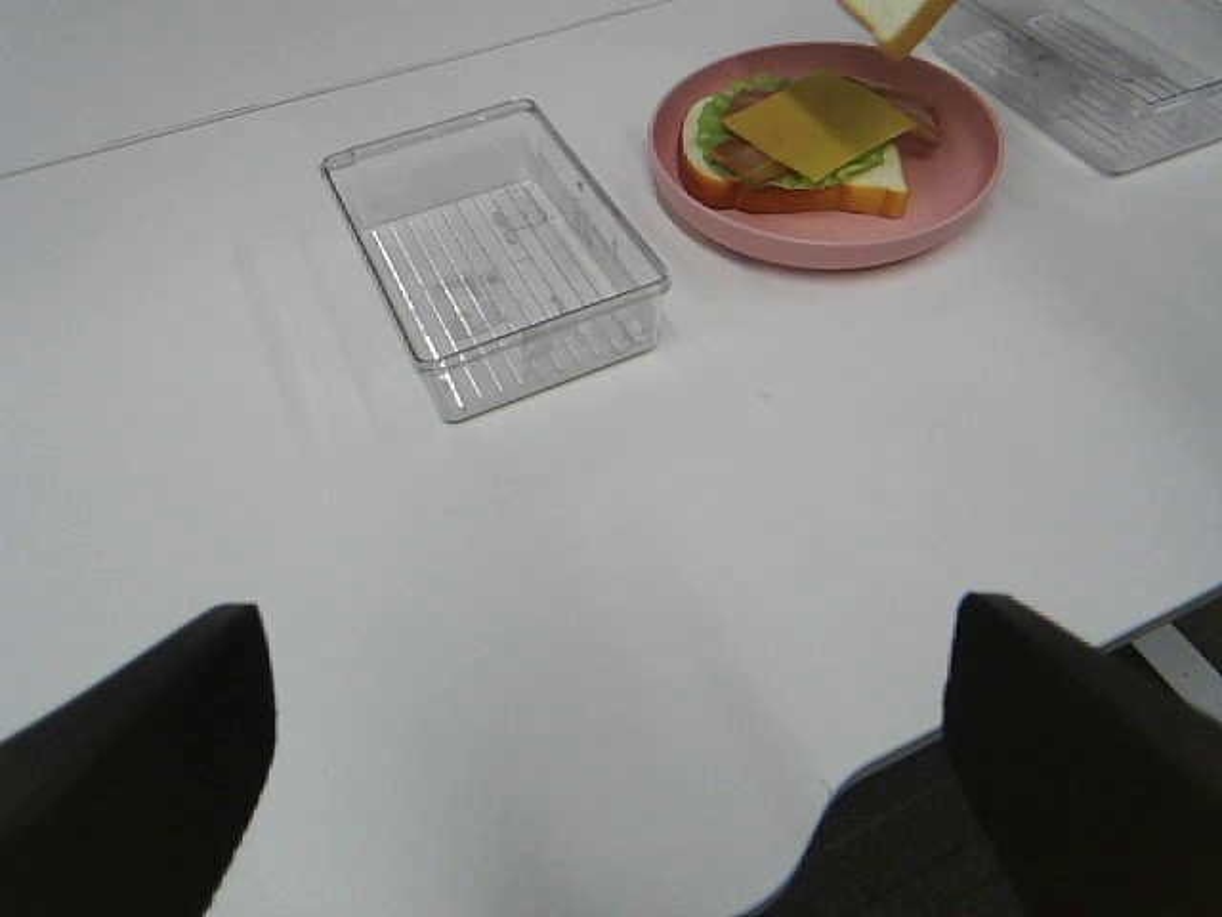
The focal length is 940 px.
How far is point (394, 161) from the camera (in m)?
0.558
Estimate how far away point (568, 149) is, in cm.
53.8
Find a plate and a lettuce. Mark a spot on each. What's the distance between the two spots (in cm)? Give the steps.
Plate: at (951, 176), depth ≈ 57.2 cm
Lettuce: at (711, 132), depth ≈ 57.9 cm
Gap in the image plane ≈ 14.7 cm
Depth gap = 57.9 - 57.2 = 0.7 cm
Total distance = sqrt(gap in the image plane^2 + depth gap^2) = sqrt(14.7^2 + 0.7^2) = 14.7 cm
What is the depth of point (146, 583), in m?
0.419
